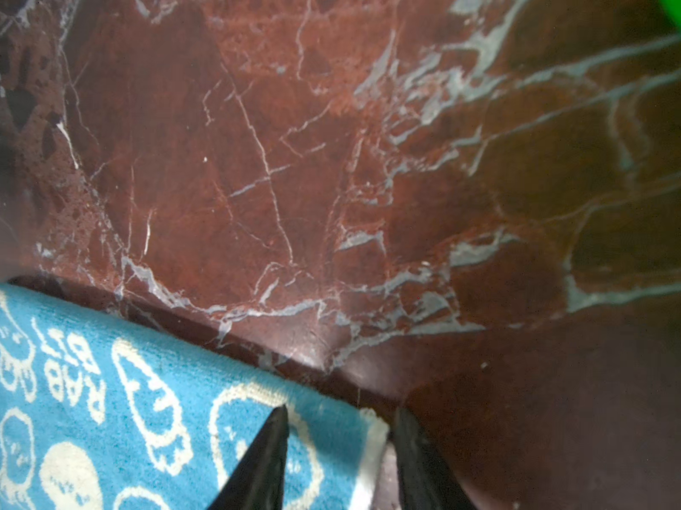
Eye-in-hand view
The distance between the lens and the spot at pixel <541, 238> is 7.8 centimetres.
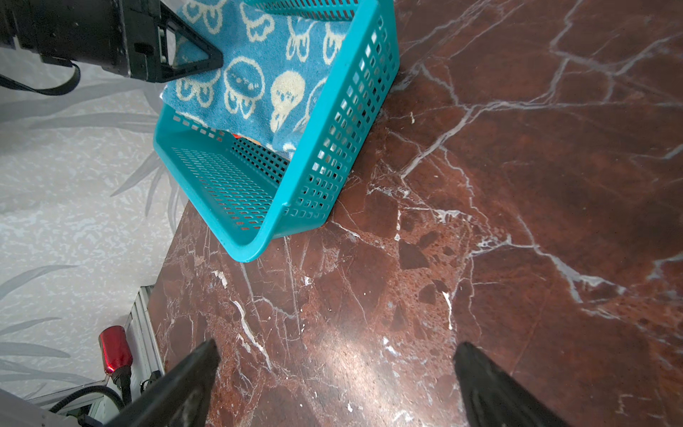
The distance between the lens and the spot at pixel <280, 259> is 32.0 centimetres.
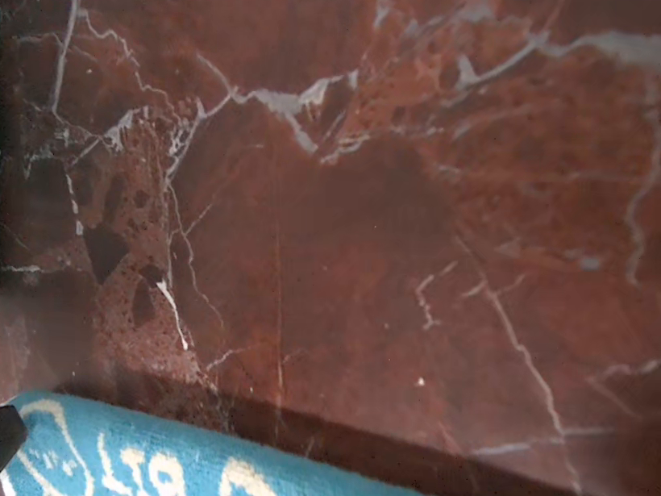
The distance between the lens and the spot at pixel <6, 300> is 26.5 centimetres.
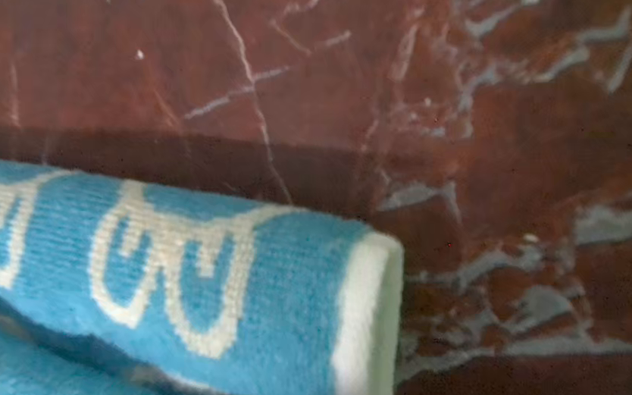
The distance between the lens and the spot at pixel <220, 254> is 10.1 centimetres.
